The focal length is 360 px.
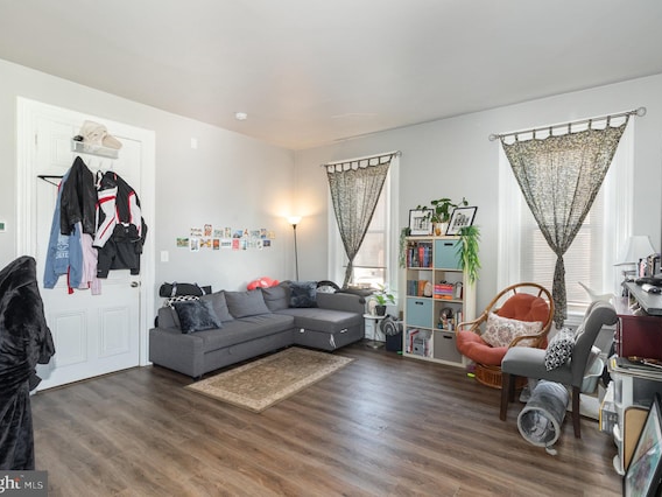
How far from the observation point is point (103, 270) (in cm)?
362

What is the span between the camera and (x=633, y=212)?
3272 millimetres

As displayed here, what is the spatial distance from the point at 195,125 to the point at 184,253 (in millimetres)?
1606

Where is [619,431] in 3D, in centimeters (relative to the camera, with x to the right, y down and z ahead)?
(179, 113, 218)

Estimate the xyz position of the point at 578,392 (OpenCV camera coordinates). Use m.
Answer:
(1.76, 1.02, 2.50)

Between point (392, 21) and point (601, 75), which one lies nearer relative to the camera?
point (392, 21)

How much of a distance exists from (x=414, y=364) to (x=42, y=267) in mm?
3820

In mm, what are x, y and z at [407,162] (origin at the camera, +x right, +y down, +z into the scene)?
(1021, -1142, 4763)

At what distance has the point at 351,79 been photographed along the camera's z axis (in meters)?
3.38

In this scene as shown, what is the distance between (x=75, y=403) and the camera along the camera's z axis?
10.0 feet

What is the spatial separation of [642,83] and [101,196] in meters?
5.28

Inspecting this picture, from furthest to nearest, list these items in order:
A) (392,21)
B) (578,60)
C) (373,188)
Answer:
1. (373,188)
2. (578,60)
3. (392,21)

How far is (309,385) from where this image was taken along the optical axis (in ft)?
11.2

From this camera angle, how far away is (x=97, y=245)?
3.58 m

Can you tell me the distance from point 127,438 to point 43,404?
1.11 metres

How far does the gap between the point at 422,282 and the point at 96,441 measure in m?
3.37

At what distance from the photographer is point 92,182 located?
140 inches

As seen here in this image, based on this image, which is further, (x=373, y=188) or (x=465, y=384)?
(x=373, y=188)

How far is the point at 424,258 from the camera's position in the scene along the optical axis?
426cm

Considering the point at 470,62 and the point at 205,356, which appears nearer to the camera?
the point at 470,62

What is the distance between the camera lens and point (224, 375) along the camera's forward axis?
144 inches

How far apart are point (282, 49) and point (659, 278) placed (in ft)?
9.87

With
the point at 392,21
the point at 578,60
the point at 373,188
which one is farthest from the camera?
the point at 373,188
